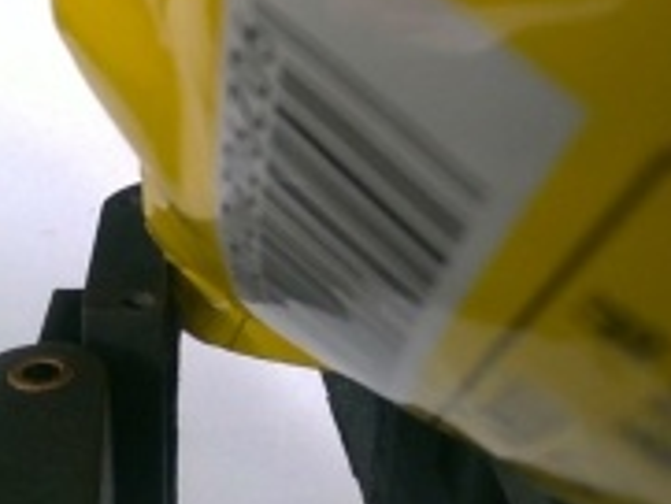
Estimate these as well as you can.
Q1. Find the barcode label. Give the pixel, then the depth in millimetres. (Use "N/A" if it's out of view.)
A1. column 361, row 187, 55 mm

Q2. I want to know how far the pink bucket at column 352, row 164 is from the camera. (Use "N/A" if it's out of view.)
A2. N/A

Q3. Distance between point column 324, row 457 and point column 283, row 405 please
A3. 19 mm

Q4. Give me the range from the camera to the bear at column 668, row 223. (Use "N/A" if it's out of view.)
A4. N/A

